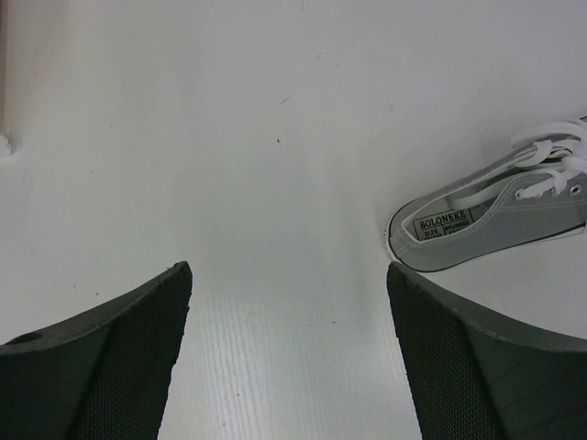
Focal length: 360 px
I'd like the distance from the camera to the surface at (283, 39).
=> 0.397 metres.
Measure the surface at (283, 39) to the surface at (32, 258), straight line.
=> 0.365 metres.
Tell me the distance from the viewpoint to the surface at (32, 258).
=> 0.386 metres.
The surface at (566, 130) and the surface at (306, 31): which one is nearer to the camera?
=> The surface at (566, 130).
